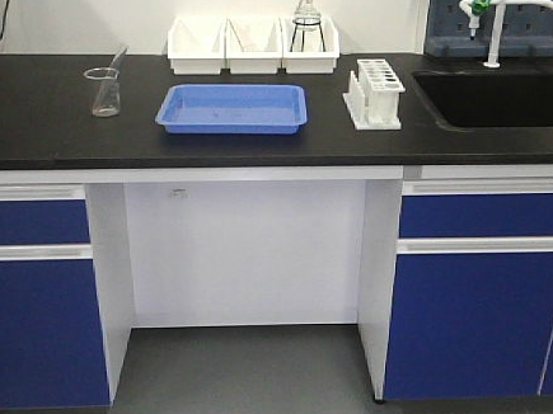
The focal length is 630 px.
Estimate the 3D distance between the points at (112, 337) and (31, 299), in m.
0.211
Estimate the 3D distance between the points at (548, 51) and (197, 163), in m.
1.165
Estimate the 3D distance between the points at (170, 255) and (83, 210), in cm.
48.0
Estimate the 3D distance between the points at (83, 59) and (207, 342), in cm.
93.5
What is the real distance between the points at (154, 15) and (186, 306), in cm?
87.3
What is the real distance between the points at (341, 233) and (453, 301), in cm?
40.1
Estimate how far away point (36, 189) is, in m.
1.328
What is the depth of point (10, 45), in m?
1.933
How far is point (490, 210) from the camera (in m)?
1.363
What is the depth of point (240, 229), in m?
1.756
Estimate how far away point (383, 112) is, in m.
1.393
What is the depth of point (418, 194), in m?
1.326
